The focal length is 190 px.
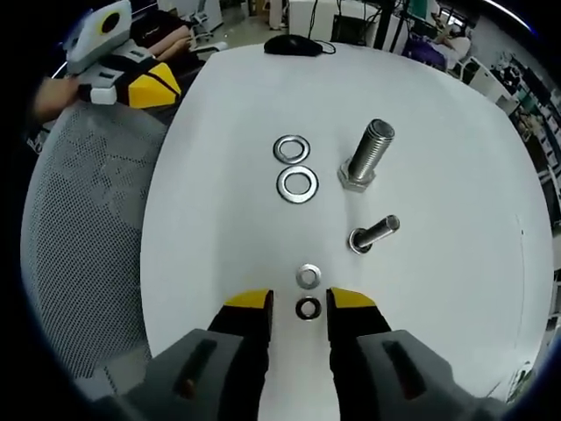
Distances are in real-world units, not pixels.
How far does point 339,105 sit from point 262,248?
189 mm

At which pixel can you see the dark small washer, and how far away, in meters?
(308, 310), 0.125 meters

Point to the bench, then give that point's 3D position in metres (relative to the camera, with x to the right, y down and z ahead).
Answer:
[219,228], at (-0.062, 0.017, 0.147)

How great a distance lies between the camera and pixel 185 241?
0.142 metres

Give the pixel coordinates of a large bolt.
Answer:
(368, 154)

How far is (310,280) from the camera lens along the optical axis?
0.133 metres

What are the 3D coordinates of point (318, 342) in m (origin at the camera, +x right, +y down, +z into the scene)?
(0.020, 0.104, 0.115)

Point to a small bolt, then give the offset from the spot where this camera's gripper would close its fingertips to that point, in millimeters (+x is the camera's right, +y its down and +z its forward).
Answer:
[374, 234], offset (38, -40, -25)

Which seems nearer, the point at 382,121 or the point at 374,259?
the point at 382,121

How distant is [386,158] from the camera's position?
172mm

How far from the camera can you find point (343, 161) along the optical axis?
0.169 metres

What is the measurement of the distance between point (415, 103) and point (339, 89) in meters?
0.135

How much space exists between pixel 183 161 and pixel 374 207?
0.199 metres

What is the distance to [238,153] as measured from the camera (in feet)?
0.569

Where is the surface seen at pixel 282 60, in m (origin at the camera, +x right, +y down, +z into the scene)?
(-0.018, -0.259, 0.248)

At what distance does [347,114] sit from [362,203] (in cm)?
11.5

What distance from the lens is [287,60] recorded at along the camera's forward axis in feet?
0.810

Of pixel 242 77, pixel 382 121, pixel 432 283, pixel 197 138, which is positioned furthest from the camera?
pixel 242 77

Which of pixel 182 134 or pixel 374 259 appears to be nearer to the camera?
pixel 374 259

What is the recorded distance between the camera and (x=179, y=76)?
0.481 meters

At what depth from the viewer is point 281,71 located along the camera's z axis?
0.231 metres
